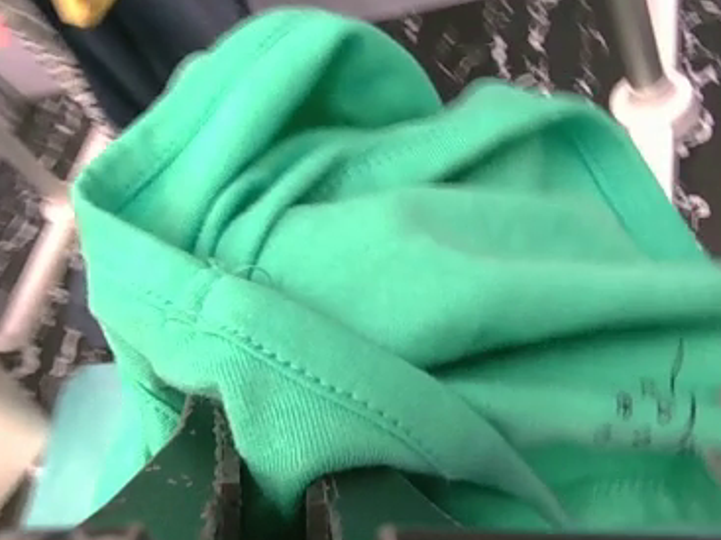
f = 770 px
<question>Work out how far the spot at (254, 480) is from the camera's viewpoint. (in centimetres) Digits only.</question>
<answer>9.2</answer>
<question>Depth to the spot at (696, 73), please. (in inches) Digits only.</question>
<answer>24.8</answer>
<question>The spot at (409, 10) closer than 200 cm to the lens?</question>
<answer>Yes.</answer>
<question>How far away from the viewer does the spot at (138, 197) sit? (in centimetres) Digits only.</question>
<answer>14.8</answer>
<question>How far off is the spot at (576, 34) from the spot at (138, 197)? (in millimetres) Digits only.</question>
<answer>634</answer>
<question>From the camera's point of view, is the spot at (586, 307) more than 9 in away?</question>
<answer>No.</answer>
